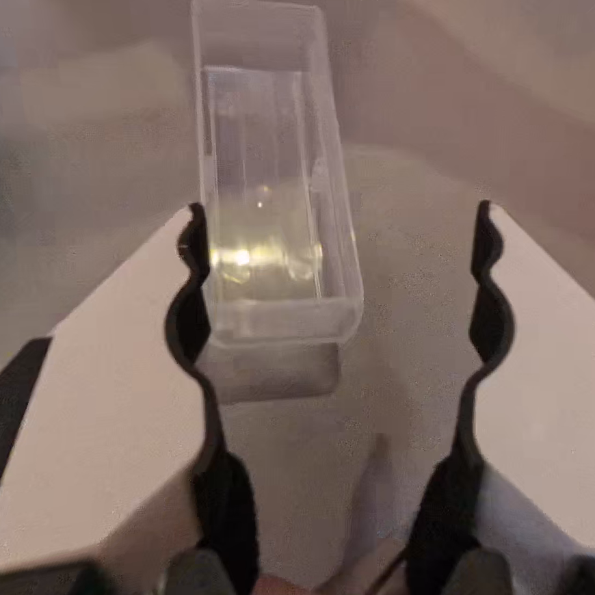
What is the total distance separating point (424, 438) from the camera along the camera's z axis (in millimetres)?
221

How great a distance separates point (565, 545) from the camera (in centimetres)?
6.2

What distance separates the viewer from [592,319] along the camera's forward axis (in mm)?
92

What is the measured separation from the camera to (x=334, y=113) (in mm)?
271

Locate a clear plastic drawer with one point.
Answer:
[269,163]

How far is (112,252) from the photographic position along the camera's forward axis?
22.9 cm

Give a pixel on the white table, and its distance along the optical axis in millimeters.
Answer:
[542, 107], 295 millimeters

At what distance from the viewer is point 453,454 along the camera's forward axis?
3.15 inches

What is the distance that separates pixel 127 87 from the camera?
25.8 centimetres

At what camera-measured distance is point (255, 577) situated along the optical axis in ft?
0.640
